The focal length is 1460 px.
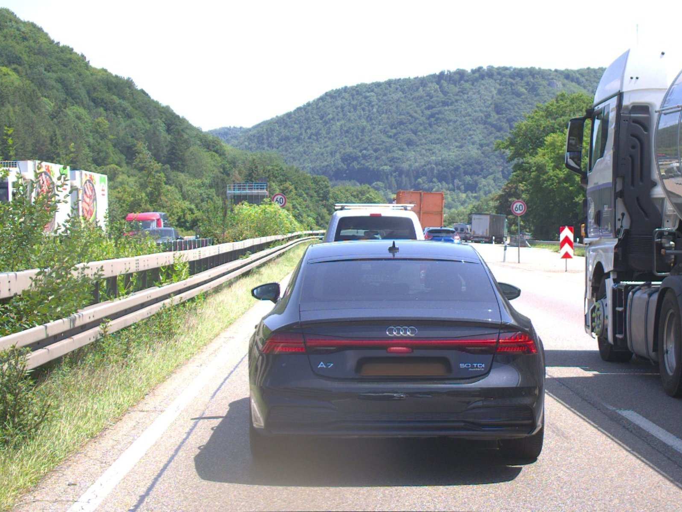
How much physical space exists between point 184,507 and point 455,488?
166 centimetres

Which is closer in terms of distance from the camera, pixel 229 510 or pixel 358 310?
pixel 229 510

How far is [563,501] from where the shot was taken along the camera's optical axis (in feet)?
26.4

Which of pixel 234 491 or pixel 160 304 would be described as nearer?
pixel 234 491

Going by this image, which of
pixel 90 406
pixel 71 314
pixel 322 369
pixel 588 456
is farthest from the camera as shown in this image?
pixel 71 314

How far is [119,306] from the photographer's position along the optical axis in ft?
47.4

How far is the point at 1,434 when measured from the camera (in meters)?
8.33

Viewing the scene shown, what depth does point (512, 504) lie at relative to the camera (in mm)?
7898

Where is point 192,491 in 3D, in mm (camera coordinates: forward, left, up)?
(8280, 840, -1321)

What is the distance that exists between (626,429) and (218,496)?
3.94 metres

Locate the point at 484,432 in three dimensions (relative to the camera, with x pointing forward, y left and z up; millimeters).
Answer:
(8286, -817, -996)

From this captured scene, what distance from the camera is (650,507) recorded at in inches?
309

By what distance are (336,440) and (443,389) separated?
67 centimetres

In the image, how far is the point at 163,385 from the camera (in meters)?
13.5

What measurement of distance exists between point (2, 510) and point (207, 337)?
10.5 m

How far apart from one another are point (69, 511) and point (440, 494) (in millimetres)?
2013

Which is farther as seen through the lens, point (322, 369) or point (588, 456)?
point (588, 456)

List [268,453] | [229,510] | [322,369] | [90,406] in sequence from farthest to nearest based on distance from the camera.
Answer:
[90,406], [268,453], [322,369], [229,510]

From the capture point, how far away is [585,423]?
11103 mm

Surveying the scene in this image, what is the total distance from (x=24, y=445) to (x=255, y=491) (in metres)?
1.68

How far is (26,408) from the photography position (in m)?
9.16

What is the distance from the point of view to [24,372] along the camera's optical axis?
919 centimetres

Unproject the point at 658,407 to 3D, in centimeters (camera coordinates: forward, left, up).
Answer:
(1223, -266, -126)
